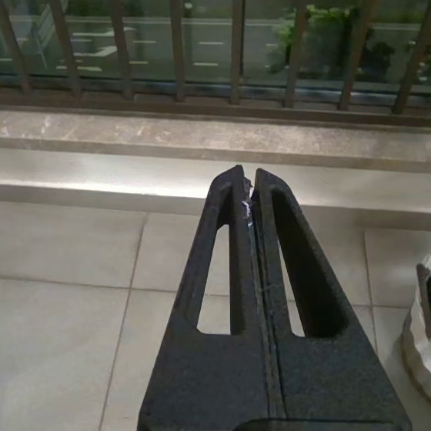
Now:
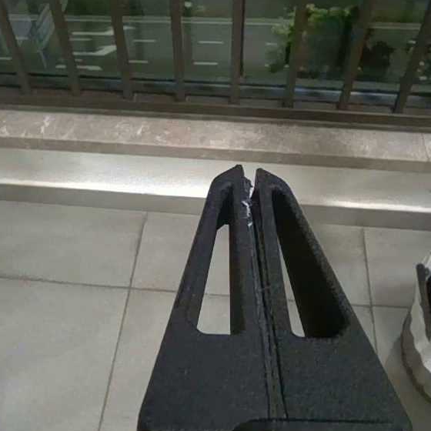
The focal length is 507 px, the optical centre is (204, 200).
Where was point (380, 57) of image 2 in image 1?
[380, 57]
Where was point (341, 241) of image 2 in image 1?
[341, 241]
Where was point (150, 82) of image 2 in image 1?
[150, 83]
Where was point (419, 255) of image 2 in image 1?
[420, 255]
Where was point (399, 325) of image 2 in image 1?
[399, 325]
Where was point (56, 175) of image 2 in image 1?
[57, 176]
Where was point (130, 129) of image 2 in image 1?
[130, 130]
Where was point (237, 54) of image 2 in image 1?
[237, 55]
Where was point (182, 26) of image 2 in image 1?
[183, 27]
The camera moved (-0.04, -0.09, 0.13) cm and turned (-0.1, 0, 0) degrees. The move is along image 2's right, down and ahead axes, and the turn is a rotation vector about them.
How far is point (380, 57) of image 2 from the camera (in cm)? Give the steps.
In image 1: (380, 57)
Lens distortion: small
With the camera's turn undone = (380, 57) rotated by (0.1, 0, 0) degrees = (380, 56)
Parallax in y = 56 - 57 = -1 px, too small to triangulate
Estimated depth ≈ 110.9 cm
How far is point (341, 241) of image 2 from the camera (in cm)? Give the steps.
In image 1: (341, 241)
Lens distortion: small
With the camera's turn undone = (341, 241) rotated by (0.1, 0, 0) degrees = (341, 240)
Parallax in y = 240 - 241 = -1 px, too small to triangulate
Estimated depth ≈ 134.0 cm
